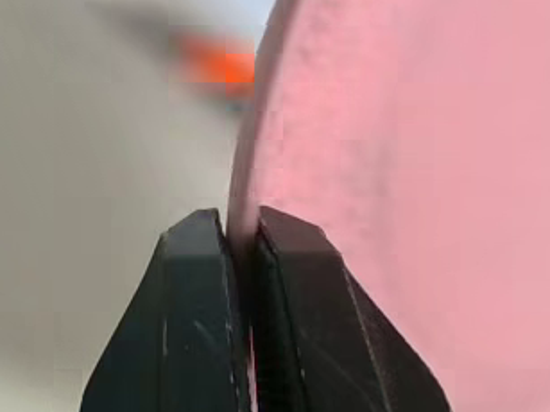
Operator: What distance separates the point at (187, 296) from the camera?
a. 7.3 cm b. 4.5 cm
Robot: a
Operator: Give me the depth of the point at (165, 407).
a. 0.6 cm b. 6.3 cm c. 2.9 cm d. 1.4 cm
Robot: b
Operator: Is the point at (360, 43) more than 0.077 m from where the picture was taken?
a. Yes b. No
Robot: a
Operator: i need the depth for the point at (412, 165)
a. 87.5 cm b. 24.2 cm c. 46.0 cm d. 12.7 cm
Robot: d
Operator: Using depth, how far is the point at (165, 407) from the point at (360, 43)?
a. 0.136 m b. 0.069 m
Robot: b
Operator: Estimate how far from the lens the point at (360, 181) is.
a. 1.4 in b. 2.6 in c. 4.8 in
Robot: c
